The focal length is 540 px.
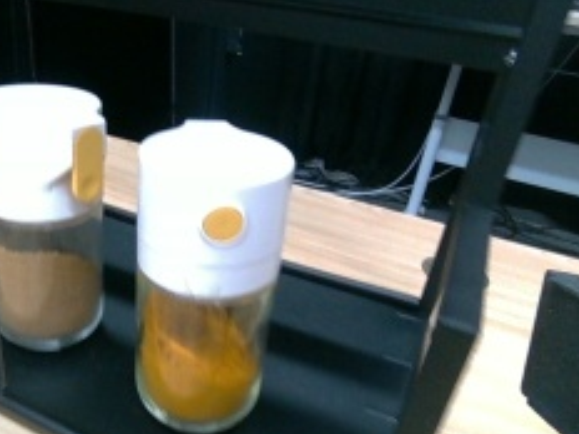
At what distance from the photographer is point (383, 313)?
316mm

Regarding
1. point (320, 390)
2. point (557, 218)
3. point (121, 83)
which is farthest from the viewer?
point (557, 218)

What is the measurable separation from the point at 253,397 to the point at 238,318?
0.156ft

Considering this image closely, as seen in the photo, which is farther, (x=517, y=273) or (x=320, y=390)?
(x=517, y=273)

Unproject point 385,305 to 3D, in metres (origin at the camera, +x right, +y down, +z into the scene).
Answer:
(0.054, 0.052, 0.323)

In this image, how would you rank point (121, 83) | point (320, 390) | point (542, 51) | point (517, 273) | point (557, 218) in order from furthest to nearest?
point (557, 218), point (121, 83), point (517, 273), point (320, 390), point (542, 51)

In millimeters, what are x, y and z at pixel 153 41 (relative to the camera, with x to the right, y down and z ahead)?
(-374, -479, 1468)

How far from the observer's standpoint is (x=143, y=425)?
21.3cm

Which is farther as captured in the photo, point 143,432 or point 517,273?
point 517,273

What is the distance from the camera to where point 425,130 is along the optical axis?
208.9cm

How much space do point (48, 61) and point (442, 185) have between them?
1.461 m

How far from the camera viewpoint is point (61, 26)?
146.1 cm

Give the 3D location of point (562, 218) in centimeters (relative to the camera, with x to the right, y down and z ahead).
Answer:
(95.9, 1.0, 208.9)

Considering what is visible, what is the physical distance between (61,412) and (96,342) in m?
0.045

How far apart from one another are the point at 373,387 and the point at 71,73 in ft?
4.964

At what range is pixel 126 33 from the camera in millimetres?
1469

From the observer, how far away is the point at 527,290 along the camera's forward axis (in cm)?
36.8

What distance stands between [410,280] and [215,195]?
210 millimetres

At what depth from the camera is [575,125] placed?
173.6 centimetres

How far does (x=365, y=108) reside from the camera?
7.074 feet

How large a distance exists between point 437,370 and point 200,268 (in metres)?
0.091

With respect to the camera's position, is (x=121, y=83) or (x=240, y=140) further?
(x=121, y=83)

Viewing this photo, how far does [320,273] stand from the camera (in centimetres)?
33.2
